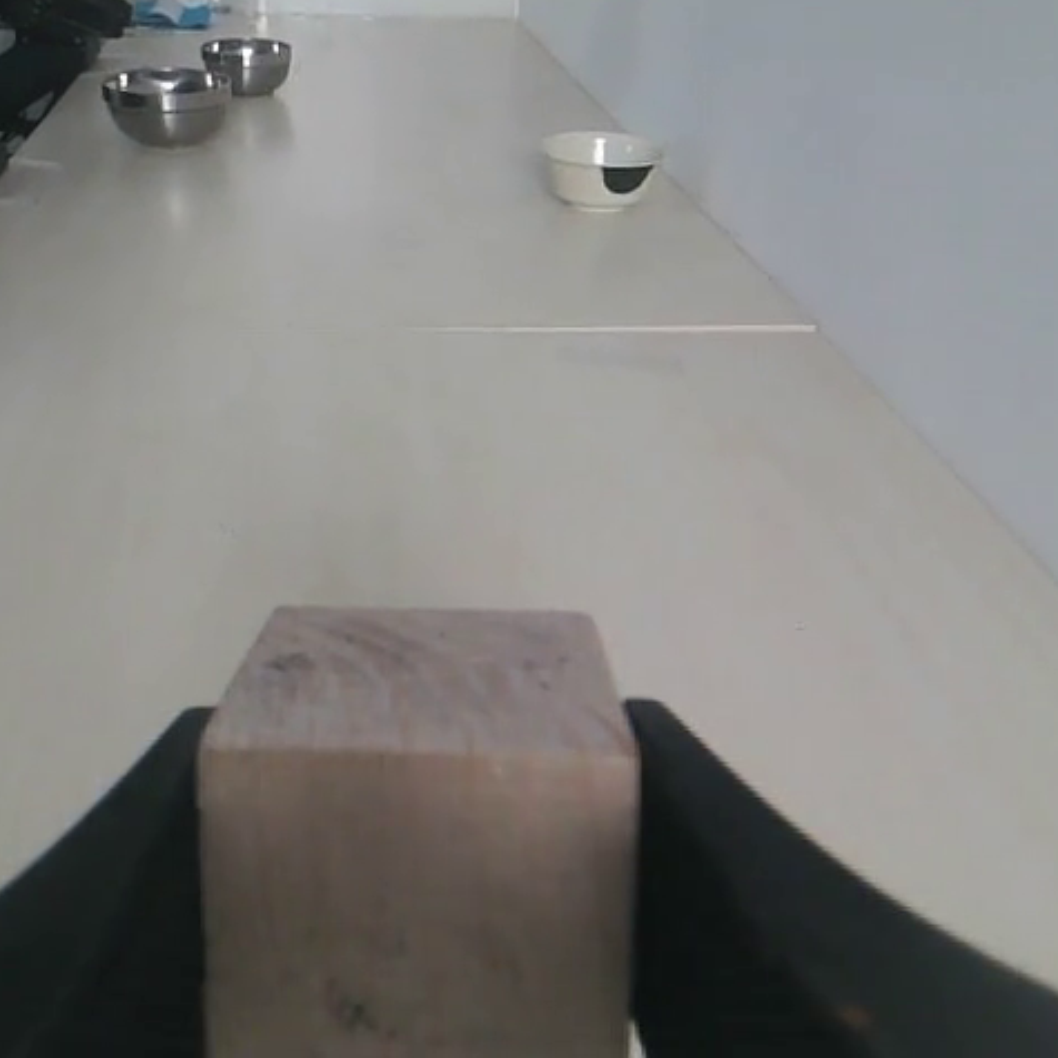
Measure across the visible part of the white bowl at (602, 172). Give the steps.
Physical span: about 10.0 cm
Opposite edges: (551, 171), (653, 171)
Span in pixels = 653 - 551 = 102 px
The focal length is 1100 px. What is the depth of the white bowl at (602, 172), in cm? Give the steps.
Distance = focal length * physical span / span in pixels = 1100 * 10.0 / 102 = 107.8 cm
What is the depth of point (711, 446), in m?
0.695
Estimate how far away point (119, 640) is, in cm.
51.8
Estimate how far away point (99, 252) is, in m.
0.962
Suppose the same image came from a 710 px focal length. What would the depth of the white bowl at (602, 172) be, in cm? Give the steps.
Distance = focal length * physical span / span in pixels = 710 * 10.0 / 102 = 69.6 cm
